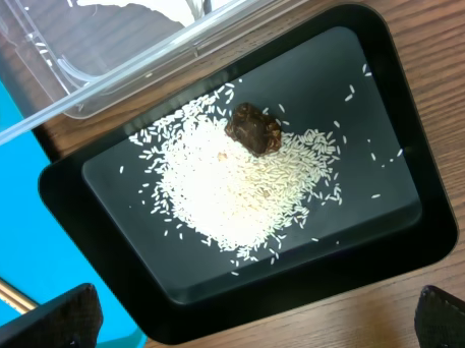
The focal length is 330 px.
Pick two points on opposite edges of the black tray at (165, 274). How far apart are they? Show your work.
Real size ~ 19.4 cm
Edges: (203, 80), (284, 310)
Size in pixels = sqrt((284 - 203)**2 + (310 - 80)**2) = 244 px
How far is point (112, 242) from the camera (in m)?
0.296
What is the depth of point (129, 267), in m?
0.303
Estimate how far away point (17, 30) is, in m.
0.242
